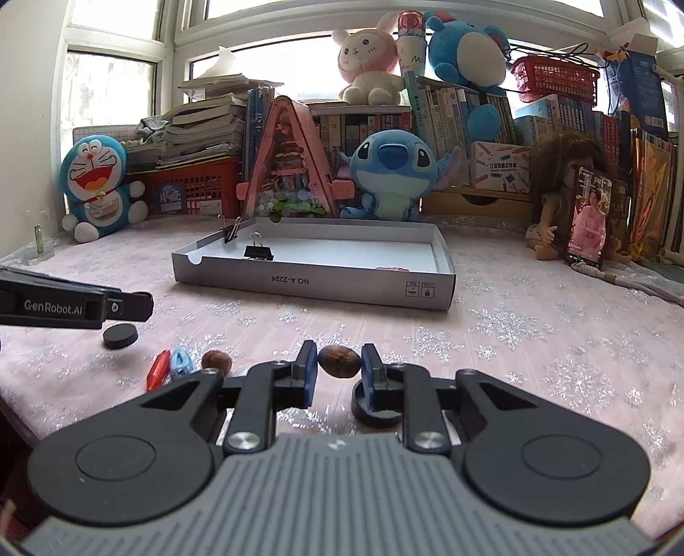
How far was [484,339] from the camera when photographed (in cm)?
23.7

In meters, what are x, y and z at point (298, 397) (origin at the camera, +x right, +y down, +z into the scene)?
(-0.012, 0.038, 0.092)

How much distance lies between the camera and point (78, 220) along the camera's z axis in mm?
547

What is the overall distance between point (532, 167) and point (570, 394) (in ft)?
1.541

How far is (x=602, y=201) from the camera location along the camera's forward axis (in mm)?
384

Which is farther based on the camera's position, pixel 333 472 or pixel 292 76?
pixel 292 76

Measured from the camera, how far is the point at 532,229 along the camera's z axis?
0.493 meters

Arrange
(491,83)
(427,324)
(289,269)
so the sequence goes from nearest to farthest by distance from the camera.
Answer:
(427,324)
(289,269)
(491,83)

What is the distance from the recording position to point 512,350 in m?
0.220

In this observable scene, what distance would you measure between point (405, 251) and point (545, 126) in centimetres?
42.9

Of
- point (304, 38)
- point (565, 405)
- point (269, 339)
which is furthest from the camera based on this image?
point (304, 38)

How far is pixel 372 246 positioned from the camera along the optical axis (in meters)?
0.473

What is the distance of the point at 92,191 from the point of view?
0.540 metres

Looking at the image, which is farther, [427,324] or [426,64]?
[426,64]

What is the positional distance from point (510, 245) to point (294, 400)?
52.5 centimetres

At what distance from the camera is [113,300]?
0.149 metres

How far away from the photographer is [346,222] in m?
0.508

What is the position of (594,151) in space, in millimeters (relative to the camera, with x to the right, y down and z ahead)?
(445, -212, 393)

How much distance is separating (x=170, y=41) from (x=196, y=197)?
644 mm

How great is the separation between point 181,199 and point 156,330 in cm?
53.6

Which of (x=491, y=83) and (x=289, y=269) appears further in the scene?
(x=491, y=83)

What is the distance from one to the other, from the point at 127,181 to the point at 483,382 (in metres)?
0.838

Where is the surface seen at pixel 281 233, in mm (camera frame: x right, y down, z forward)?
(-98, -66, 533)
